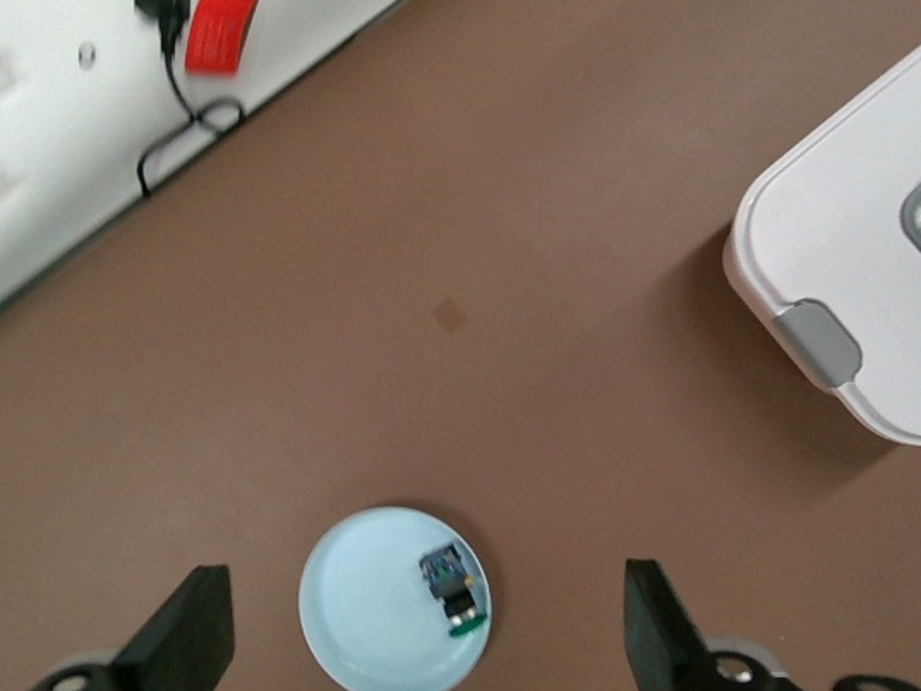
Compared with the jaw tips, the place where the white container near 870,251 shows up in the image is higher.
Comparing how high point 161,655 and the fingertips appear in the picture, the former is lower.
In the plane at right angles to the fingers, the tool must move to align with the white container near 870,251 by 290 mm to the right and 86 mm up.
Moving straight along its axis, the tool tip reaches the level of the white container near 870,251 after 311 mm.
